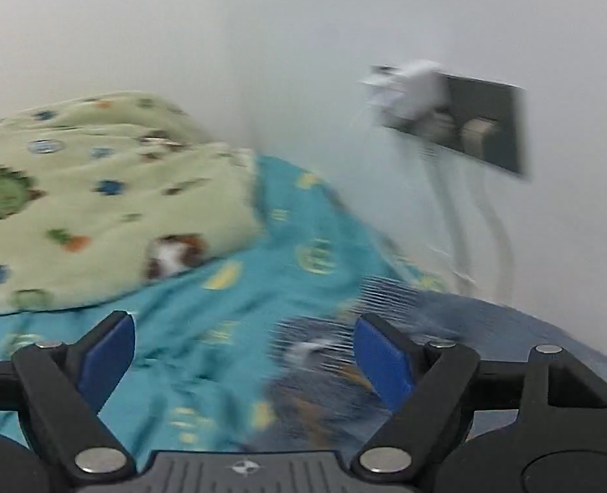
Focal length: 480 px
For this image, is the denim jeans located at (473, 330) less than 860 mm away from the camera?
A. No
B. Yes
B
what depth is the point at (337, 105) at
A. 732 mm
B. 1645 mm
C. 488 mm
D. 1097 mm
A
How far apart, point to point, are the denim jeans located at (473, 330) and the point at (125, 121)?
A. 506 mm
B. 1023 mm
C. 2065 mm
B
How far back from the lens is the point at (311, 116)?
A. 862 mm
B. 573 mm
A
which one is more distant the point at (134, 426) or the point at (17, 94)
A. the point at (134, 426)
B. the point at (17, 94)
B
I'm wondering how far the point at (265, 72) is from the point at (17, 94).
A. 730 mm
B. 374 mm
C. 1424 mm
D. 2777 mm
A
Which lies at the greater depth: the point at (265, 72) or the point at (524, 90)?
A. the point at (524, 90)
B. the point at (265, 72)
B
